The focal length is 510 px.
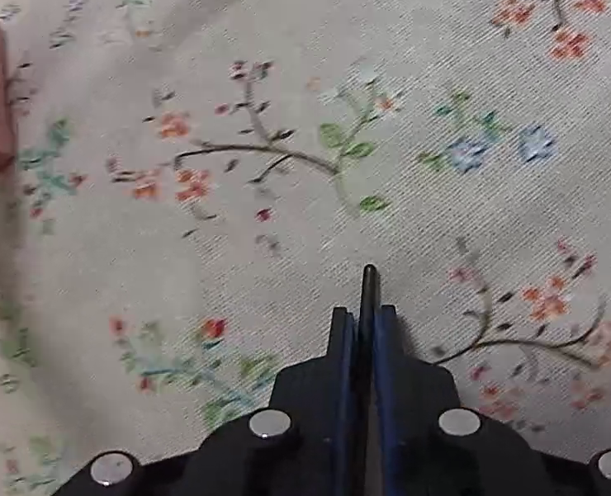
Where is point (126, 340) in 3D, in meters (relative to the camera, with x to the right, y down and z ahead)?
(-0.053, 0.028, 0.143)

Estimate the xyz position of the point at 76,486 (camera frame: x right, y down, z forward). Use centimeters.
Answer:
(-3.7, 3.8, 6.9)

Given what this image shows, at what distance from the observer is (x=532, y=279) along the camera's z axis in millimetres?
116

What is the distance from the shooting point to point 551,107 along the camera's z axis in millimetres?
117

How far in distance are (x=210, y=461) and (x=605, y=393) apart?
0.096 metres

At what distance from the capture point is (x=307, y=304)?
13.0 cm

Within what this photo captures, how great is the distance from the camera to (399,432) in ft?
0.264

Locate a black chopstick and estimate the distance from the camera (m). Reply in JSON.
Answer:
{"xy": [367, 295], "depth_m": 0.124}

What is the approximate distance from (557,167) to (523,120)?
15 mm

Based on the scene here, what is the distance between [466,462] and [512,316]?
54mm

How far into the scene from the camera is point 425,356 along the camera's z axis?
122 millimetres

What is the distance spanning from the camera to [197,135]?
0.143 m

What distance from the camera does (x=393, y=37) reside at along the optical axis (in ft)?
0.428

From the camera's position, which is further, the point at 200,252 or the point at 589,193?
the point at 200,252

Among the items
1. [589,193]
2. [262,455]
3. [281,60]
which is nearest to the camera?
[262,455]

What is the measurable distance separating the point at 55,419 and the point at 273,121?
121 millimetres

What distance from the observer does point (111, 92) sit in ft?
0.501

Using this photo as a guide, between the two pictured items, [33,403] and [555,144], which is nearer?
[555,144]
